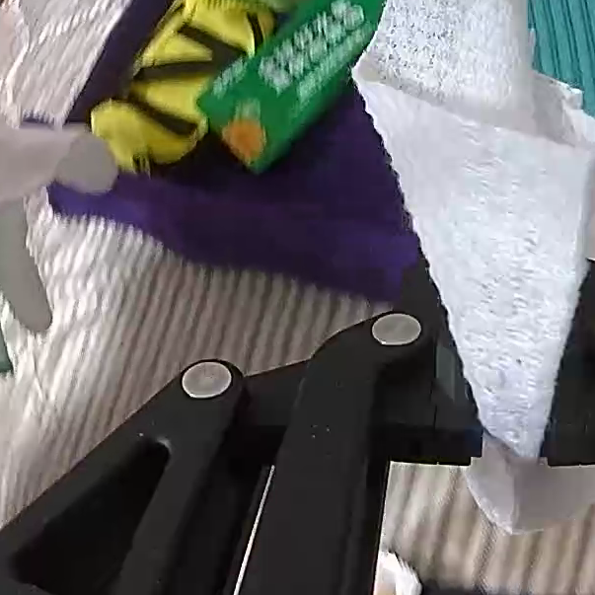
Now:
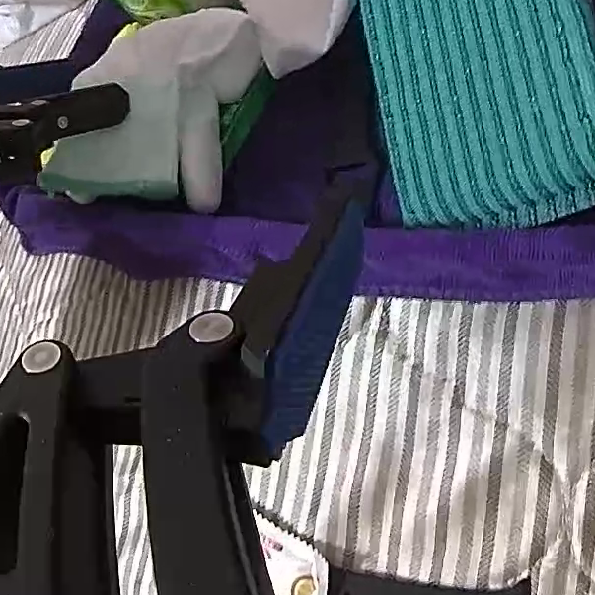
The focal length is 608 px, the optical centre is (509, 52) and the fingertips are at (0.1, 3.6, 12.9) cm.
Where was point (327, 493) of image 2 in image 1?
[416, 507]
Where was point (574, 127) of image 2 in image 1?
out of view
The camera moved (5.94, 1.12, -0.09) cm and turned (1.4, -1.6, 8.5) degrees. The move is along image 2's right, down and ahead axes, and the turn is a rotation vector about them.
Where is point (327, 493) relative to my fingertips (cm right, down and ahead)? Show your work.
Match in image 1: (416, 507)
Lens distortion: too large to triangulate
Depth by eye ≈ 16.3 cm
Right of the camera ≈ -6.3 cm
Down from the camera ≈ 15.3 cm
From the fingertips = (right, down, depth) - fingertips = (-6.3, 15.3, 16.3) - (0.1, 3.6, 12.9) = (-6.4, 11.7, 3.4) cm
Between the fingers? no
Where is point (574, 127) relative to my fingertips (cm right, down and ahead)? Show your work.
Match in image 1: out of view, so can't triangulate
Depth by eye ≈ 18.4 cm
Right of the camera = (x - centre x) * depth / focal length = (574 - 509) * 18.4 / 608 = 2.0 cm
Down from the camera = (y - centre y) * depth / focal length = (127 - 52) * 18.4 / 608 = 2.3 cm
From the fingertips = (right, down, depth) - fingertips = (2.0, 2.3, 18.4) - (0.1, 3.6, 12.9) = (1.9, -1.3, 5.5) cm
Between the fingers? no
